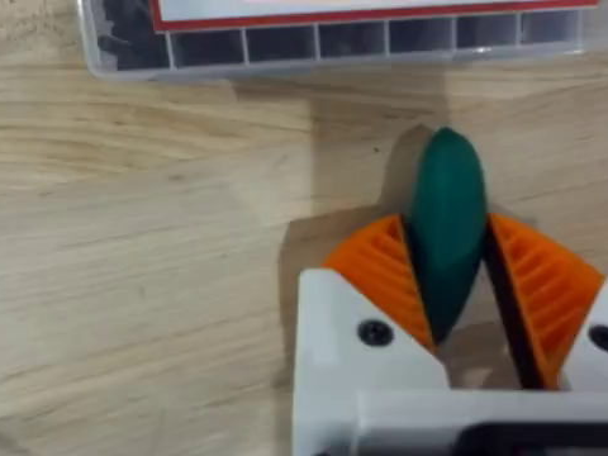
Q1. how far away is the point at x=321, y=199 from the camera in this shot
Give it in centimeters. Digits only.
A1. 19.6

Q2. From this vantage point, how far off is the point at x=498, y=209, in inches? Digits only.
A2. 8.0

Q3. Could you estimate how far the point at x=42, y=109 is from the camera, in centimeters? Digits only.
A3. 17.9

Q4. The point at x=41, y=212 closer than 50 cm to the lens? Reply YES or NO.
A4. YES

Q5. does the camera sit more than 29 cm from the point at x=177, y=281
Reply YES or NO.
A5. NO

